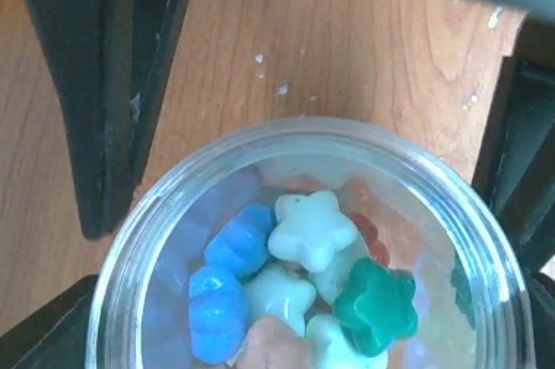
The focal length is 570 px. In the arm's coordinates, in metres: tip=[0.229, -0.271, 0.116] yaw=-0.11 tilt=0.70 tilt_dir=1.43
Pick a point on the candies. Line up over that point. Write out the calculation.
Candies: at (279, 296)
Where the gripper would land: (311, 294)
Error right in the picture ≈ -0.009 m
Error up in the picture ≈ -0.001 m
Picture right, in the arm's axes = (cos(yaw), sin(yaw)) = (cos(-0.11), sin(-0.11)) = (0.994, -0.110)
Picture up, in the arm's axes = (-sin(yaw), cos(yaw)) = (0.110, 0.994)
Move = error right × picture right + error up × picture up = -0.009 × (0.994, -0.110) + (-0.001) × (0.110, 0.994) = (-0.009, 0.000) m
Goal = tip + move = (0.229, -0.271) + (-0.009, 0.000) = (0.220, -0.271) m
Distance to move = √((-0.009)² + 0.000²) = 0.009 m
Lined up before the move (within 0.02 m)? 0.009 < 0.02, so yes
